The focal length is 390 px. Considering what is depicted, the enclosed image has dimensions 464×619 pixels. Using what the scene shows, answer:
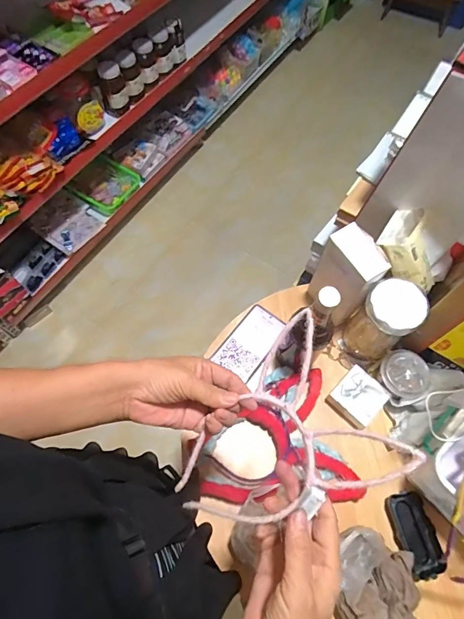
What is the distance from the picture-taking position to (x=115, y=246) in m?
1.530

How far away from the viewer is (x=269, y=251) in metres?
1.550

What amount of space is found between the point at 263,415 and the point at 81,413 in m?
0.331

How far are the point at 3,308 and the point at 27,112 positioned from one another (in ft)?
1.935

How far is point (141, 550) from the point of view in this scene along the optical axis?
334mm

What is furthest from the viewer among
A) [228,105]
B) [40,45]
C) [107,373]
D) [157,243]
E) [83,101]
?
[228,105]

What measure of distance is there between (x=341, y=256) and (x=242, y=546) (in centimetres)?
43.7

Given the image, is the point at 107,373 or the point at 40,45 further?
the point at 40,45

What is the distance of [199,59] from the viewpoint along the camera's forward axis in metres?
1.570

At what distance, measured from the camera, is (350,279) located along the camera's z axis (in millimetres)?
601

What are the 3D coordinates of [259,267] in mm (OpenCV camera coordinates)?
(107, -162, 1507)

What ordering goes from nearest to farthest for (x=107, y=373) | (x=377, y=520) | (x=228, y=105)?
(x=107, y=373) → (x=377, y=520) → (x=228, y=105)

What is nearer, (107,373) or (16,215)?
(107,373)

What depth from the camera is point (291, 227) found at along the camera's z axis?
1605 mm

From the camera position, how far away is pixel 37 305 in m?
1.397

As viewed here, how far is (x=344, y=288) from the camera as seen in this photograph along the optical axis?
62.6cm

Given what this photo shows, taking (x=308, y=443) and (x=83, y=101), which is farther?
(x=83, y=101)

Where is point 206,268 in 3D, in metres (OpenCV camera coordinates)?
(-0.100, -0.161, 1.527)

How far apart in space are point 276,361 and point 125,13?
1.141 meters

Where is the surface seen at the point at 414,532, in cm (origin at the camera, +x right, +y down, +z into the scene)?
(27.2, 33.3, 57.6)

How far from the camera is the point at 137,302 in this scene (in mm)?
1477

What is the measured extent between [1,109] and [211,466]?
3.151 feet

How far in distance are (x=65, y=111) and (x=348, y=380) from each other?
1.143m
